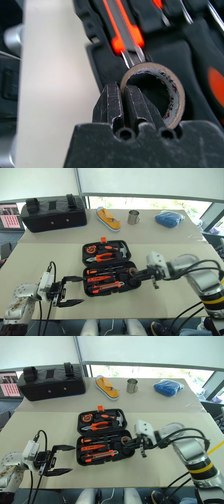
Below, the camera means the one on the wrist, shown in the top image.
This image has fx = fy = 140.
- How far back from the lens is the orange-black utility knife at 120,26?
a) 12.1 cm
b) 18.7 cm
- a
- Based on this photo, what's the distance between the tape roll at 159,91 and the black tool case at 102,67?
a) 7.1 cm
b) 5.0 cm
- b
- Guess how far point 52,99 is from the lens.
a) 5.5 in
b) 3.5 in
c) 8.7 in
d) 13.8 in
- a
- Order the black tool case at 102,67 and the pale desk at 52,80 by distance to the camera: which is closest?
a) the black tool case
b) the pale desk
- a
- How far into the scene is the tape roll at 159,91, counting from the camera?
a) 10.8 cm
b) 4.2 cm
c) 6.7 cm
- a
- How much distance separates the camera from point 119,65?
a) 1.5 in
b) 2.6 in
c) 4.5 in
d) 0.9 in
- c
